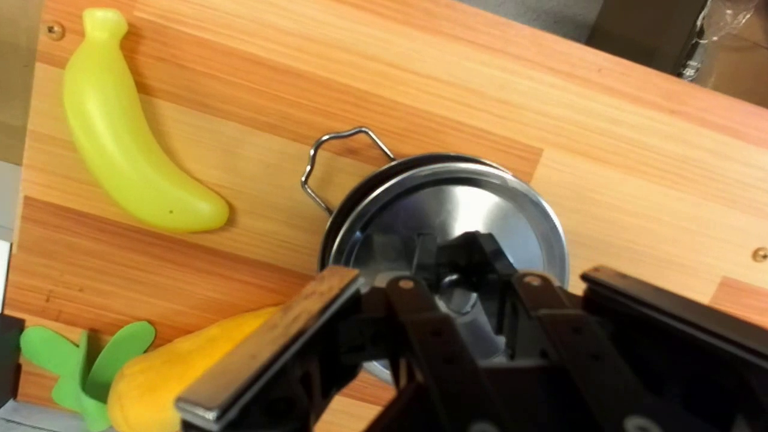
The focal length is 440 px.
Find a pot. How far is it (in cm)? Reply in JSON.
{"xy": [441, 194], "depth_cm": 17.1}
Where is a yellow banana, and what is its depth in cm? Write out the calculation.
Position in the image: (158, 194)
Opposite edges: (79, 45), (182, 231)
Span in pixels = √((182 - 79)² + (231 - 45)²) = 213 px
Actual span ≈ 8.3 cm
Depth = focal length · actual span / span in pixels = 440 · 8.3 / 213 = 17.1 cm
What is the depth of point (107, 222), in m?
0.206
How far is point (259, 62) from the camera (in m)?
0.190
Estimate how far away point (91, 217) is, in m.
0.206
